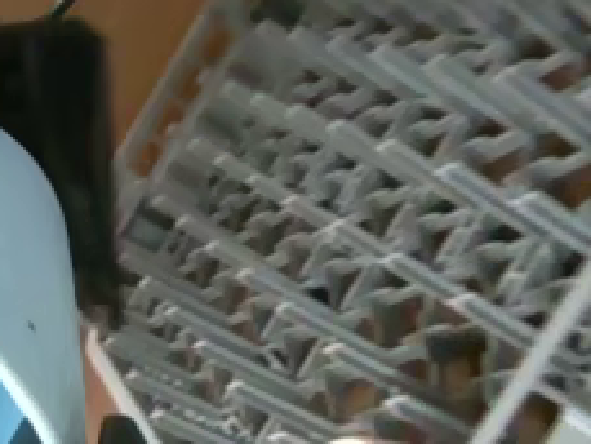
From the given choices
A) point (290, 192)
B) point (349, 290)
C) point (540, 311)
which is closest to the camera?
point (540, 311)

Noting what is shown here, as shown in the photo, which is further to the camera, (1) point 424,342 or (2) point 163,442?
(2) point 163,442

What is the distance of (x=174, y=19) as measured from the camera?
925 mm

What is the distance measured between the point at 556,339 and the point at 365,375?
0.657 feet

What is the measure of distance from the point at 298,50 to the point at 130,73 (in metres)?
0.280

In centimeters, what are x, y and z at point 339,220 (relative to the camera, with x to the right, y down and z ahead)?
(2.7, -0.2, 60.4)

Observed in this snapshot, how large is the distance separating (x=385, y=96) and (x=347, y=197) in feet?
0.277

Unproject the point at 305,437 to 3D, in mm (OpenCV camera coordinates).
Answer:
(3, 133, 552)

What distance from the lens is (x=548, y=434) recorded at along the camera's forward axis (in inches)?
14.88

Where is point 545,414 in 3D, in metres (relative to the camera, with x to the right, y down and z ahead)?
(0.095, 0.075, 0.375)

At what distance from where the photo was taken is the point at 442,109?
590 mm

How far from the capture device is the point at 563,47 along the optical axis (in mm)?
526

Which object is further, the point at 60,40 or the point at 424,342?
the point at 424,342

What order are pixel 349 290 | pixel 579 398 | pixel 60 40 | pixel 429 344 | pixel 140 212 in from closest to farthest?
pixel 60 40, pixel 579 398, pixel 429 344, pixel 349 290, pixel 140 212

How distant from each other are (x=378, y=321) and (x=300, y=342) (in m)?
0.068

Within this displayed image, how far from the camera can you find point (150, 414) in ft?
2.097

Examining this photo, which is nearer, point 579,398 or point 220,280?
point 579,398

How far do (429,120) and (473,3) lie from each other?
8.1 centimetres

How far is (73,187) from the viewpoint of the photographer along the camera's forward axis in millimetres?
181

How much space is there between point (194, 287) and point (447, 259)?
232 millimetres

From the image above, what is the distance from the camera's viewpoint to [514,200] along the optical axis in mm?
503

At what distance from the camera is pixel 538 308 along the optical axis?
473mm

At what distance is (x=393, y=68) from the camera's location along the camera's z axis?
1.974ft
